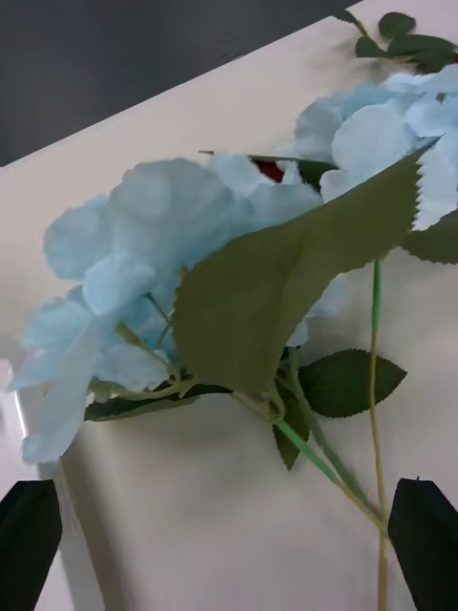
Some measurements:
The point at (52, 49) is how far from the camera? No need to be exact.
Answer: The point at (52, 49) is at a depth of 1363 millimetres.
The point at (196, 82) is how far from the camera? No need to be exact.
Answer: The point at (196, 82) is at a depth of 351 millimetres.
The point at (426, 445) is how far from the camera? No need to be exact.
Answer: The point at (426, 445) is at a depth of 219 millimetres.
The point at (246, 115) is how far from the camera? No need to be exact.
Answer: The point at (246, 115) is at a depth of 329 millimetres.
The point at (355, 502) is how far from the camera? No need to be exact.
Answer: The point at (355, 502) is at a depth of 212 millimetres.
